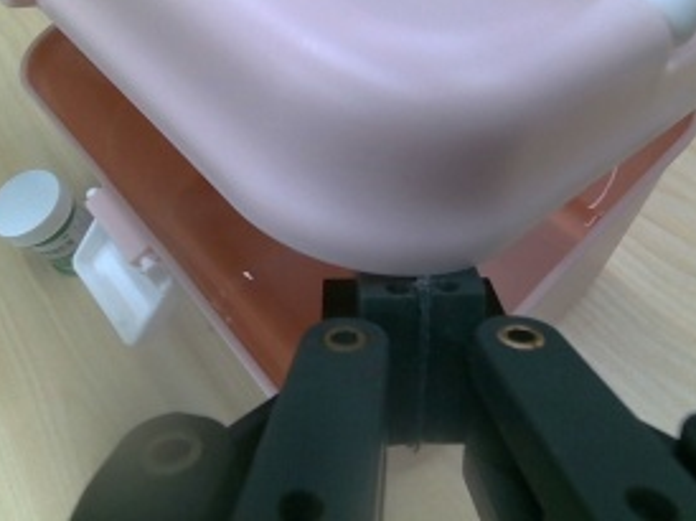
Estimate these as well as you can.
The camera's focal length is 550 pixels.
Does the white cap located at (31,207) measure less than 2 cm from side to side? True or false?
false
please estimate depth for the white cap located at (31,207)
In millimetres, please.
283 mm
